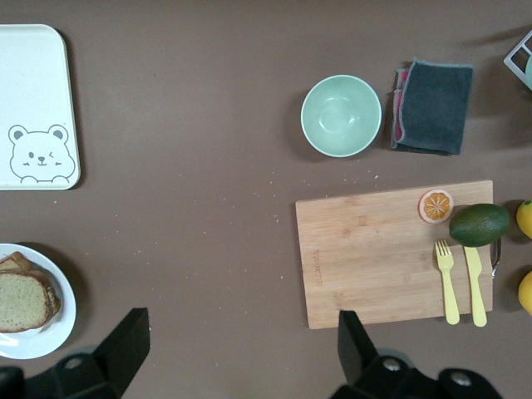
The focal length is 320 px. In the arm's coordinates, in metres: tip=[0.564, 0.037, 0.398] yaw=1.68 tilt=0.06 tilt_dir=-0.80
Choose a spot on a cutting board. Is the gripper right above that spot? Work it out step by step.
Cutting board: at (368, 257)
Going straight down, the gripper lands at: (269, 200)
Gap right in the image ≈ 0.172 m
Gap up in the image ≈ -0.099 m
Image right, in the arm's axes = (cos(yaw), sin(yaw)) = (cos(1.68), sin(1.68)) = (-0.109, 0.994)
Image up, in the arm's axes = (-sin(yaw), cos(yaw)) = (-0.994, -0.109)
Move = gap right · image right + gap up · image up = 0.172 · (-0.109, 0.994) + (-0.099) · (-0.994, -0.109) = (0.080, 0.182) m
Goal = tip + move = (0.564, 0.037) + (0.080, 0.182) = (0.644, 0.219) m
Distance to move = √(0.080² + 0.182²) = 0.199 m
Lined up (within 0.02 m)? 0.199 ≥ 0.02, so no
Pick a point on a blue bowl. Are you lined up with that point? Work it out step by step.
Blue bowl: at (341, 111)
Going straight down, the gripper lands at: (269, 200)
Gap right in the image ≈ 0.118 m
Gap up in the image ≈ 0.146 m
Image right, in the arm's axes = (cos(yaw), sin(yaw)) = (cos(1.68), sin(1.68)) = (-0.109, 0.994)
Image up, in the arm's axes = (-sin(yaw), cos(yaw)) = (-0.994, -0.109)
Move = gap right · image right + gap up · image up = 0.118 · (-0.109, 0.994) + 0.146 · (-0.994, -0.109) = (-0.158, 0.101) m
Goal = tip + move = (0.564, 0.037) + (-0.158, 0.101) = (0.406, 0.138) m
Distance to move = √((-0.158)² + 0.101²) = 0.188 m
Lined up (within 0.02 m)? 0.188 ≥ 0.02, so no
